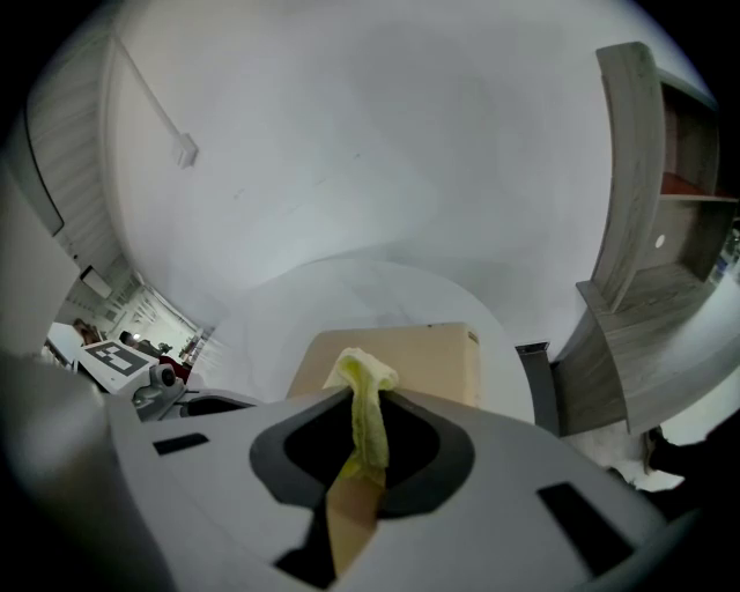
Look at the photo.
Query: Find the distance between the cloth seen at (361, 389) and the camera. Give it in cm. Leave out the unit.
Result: 9.0
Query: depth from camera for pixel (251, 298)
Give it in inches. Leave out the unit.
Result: 26.4
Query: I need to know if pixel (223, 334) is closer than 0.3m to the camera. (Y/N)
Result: N
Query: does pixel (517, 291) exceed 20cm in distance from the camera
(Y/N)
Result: Y
